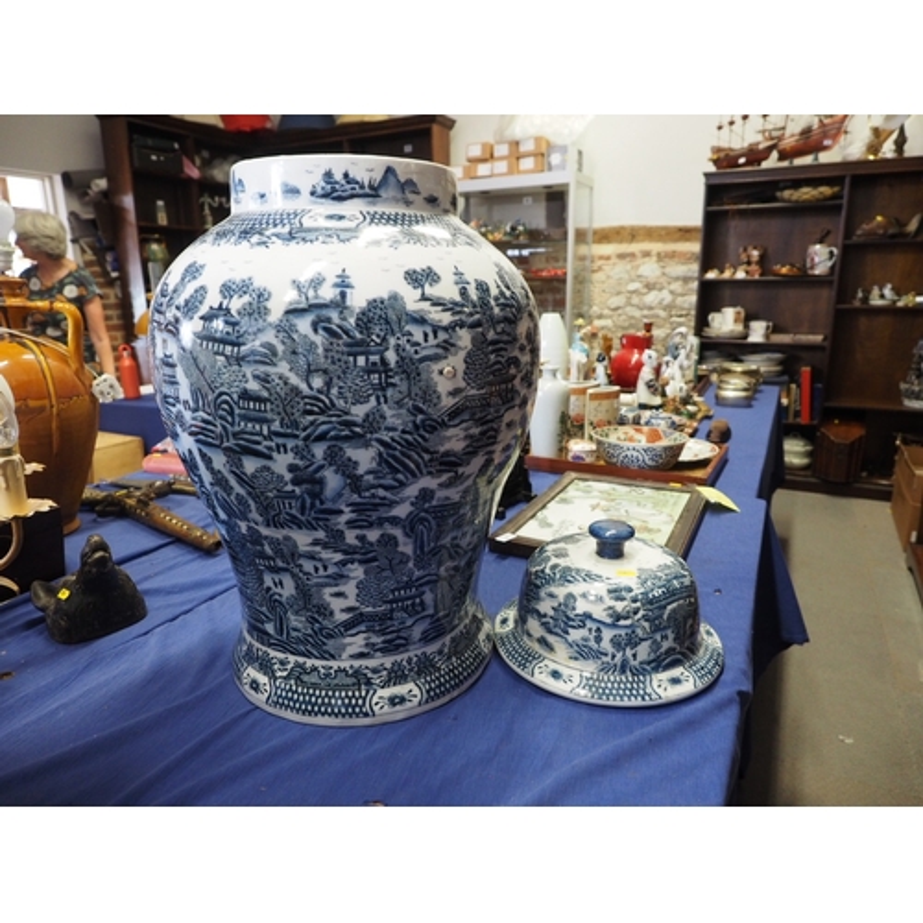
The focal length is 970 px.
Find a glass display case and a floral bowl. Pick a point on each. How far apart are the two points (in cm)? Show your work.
Glass display case: at (539, 233), depth ~ 486.5 cm
Floral bowl: at (641, 447), depth ~ 199.7 cm
Offset in the image plane ~ 111.6 cm
Depth offset = 486.5 - 199.7 = 286.8 cm
Straight-line distance = sqrt(offset in the image plane**2 + depth offset**2) = sqrt(111.6**2 + 286.8**2) = 307.7 cm
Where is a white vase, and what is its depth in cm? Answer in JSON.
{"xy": [349, 427], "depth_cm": 110.4}
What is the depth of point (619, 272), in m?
4.912
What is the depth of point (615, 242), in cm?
489.7
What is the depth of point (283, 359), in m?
1.084
